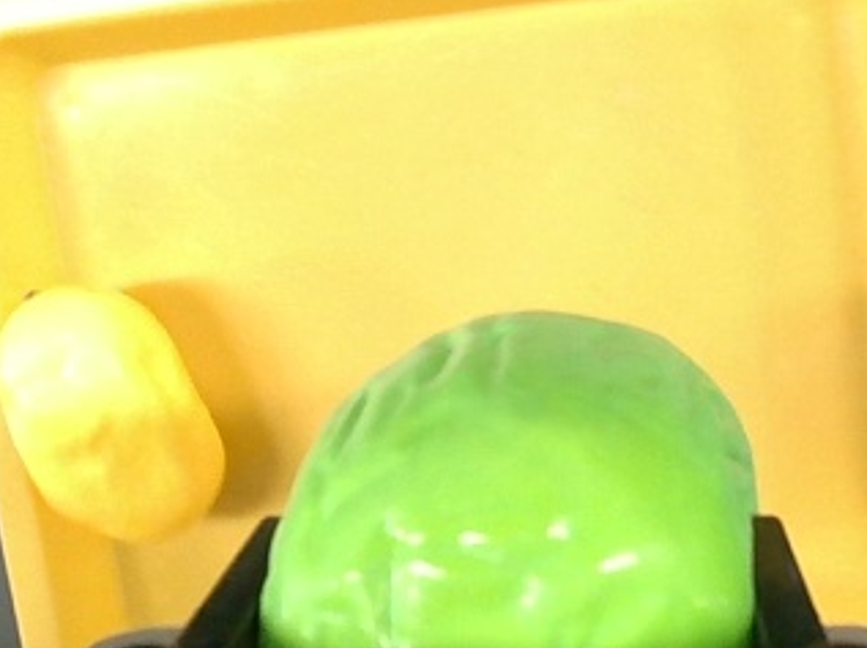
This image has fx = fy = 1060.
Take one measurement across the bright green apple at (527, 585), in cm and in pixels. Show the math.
True span: about 5.8 cm
Opposite edges: (263, 585), (750, 585)
Apparent span = 750 - 263 = 487 px
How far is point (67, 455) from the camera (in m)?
0.318
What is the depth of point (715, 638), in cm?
11.7
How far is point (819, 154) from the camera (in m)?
0.359
